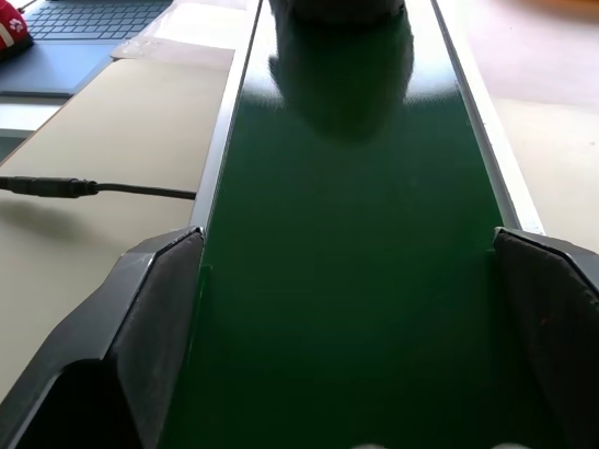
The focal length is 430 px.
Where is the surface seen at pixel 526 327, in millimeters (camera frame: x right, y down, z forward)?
(45, 21, 84)

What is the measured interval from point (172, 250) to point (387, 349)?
48 millimetres

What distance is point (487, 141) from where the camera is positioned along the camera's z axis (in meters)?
0.127

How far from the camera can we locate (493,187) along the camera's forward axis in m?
0.115

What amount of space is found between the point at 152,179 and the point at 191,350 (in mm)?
144

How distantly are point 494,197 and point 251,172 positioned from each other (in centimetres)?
6.7

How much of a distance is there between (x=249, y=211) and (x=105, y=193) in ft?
0.430

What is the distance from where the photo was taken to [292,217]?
0.115 m

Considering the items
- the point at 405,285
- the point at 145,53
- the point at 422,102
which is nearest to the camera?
the point at 405,285

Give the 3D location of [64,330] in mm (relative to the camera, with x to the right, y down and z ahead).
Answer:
(-34, 15, 62)

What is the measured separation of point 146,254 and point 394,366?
0.176 feet

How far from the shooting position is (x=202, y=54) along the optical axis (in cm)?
29.9

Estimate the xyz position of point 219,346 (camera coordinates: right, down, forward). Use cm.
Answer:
(-1.7, 2.6, 9.3)

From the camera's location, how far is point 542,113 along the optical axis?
22.6 cm

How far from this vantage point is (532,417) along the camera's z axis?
0.080m

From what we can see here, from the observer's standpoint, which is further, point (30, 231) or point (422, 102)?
point (30, 231)

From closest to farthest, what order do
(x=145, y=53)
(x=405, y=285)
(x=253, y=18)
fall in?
(x=405, y=285) < (x=253, y=18) < (x=145, y=53)

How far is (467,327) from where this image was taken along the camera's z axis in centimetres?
9.2

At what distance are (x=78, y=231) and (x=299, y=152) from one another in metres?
0.129

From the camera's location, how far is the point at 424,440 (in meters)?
0.080

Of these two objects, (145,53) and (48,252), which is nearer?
(48,252)

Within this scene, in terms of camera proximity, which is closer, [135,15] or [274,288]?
[274,288]

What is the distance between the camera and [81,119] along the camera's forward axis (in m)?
0.268
